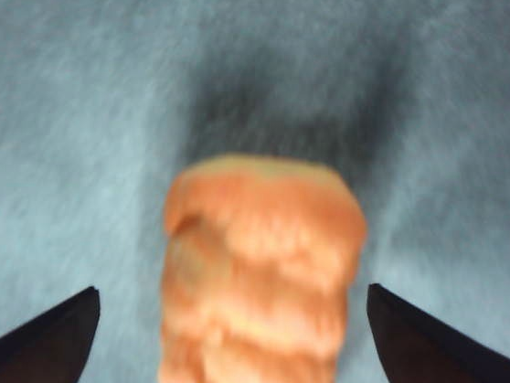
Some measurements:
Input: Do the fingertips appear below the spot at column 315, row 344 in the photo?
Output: No.
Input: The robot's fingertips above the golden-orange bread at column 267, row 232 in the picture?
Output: No.
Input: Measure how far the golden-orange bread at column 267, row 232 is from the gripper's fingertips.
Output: 0.031 meters.
